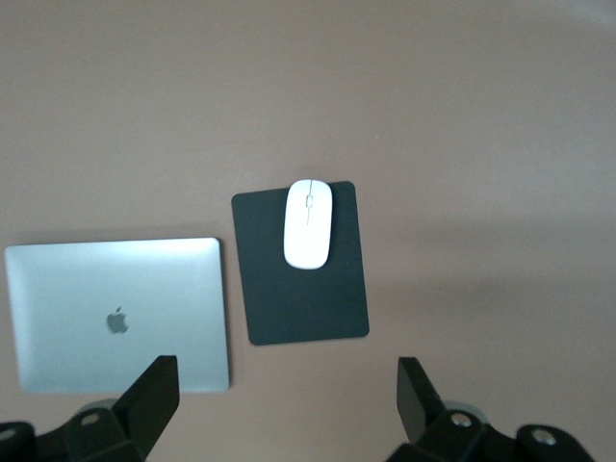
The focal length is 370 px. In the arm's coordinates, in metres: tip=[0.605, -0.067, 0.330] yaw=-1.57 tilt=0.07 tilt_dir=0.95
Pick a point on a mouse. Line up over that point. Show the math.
Mouse: at (309, 199)
Where the gripper would land: (318, 270)
Gap right in the picture ≈ -0.009 m
Gap up in the picture ≈ 0.093 m
Picture right, in the arm's axes = (cos(yaw), sin(yaw)) = (cos(-1.57), sin(-1.57)) = (0.001, -1.000)
Picture up, in the arm's axes = (-sin(yaw), cos(yaw)) = (1.000, 0.001)
Move = gap right × picture right + gap up × picture up = -0.009 × (0.001, -1.000) + 0.093 × (1.000, 0.001) = (0.093, 0.009) m
Target = tip + move = (0.605, -0.067) + (0.093, 0.009) = (0.698, -0.058) m
Length of the move = √(0.093² + 0.009²) = 0.093 m
Lined up already (within 0.02 m)? 0.093 ≥ 0.02, so no
